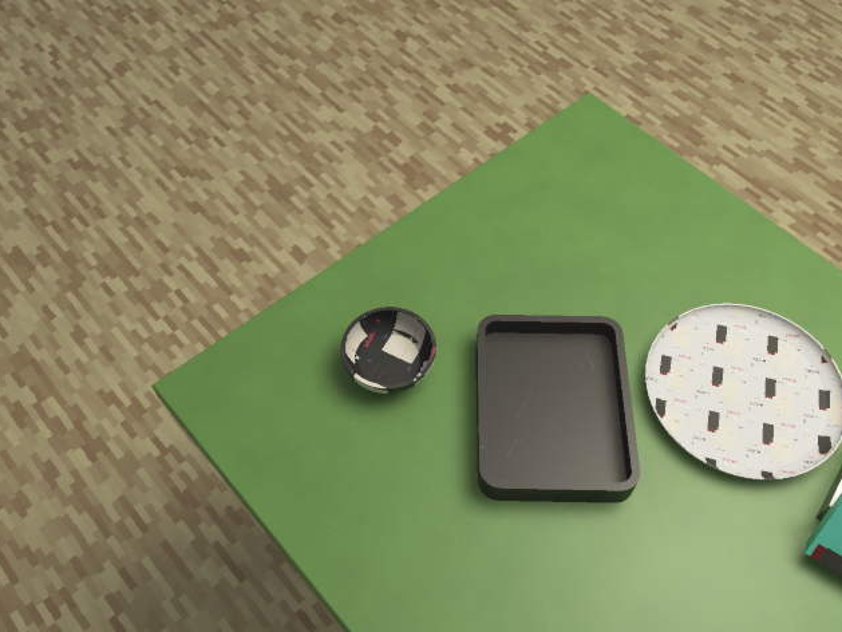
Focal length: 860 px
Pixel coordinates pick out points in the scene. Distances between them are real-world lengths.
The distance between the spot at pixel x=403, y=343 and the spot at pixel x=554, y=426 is 198 mm.
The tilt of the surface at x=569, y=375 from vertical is 90 degrees.
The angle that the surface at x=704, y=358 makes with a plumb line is 90 degrees.
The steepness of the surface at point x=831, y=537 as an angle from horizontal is 51 degrees.
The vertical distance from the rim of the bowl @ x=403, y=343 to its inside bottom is 31 mm.
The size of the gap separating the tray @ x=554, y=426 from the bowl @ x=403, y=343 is 46 mm.
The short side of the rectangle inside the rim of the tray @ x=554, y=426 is 148 mm.
